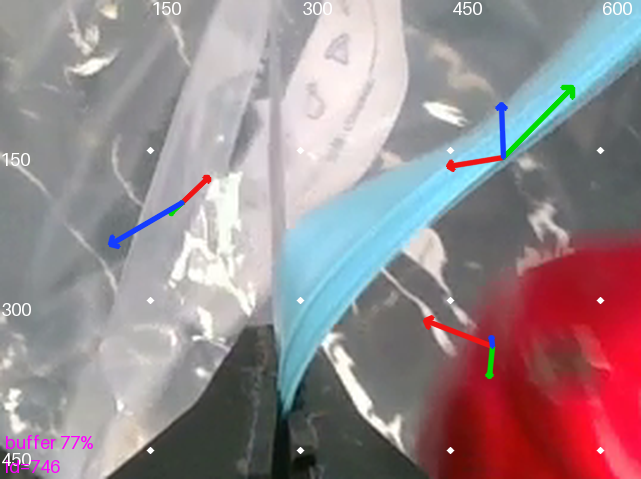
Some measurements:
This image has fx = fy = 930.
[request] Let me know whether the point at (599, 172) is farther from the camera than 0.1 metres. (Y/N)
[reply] Y
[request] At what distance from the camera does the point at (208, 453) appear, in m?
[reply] 0.096
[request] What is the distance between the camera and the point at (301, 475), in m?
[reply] 0.096
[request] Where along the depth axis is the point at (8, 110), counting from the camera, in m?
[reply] 0.323
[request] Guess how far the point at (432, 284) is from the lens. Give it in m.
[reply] 0.321
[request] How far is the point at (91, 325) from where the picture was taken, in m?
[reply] 0.324
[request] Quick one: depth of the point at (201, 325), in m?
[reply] 0.324
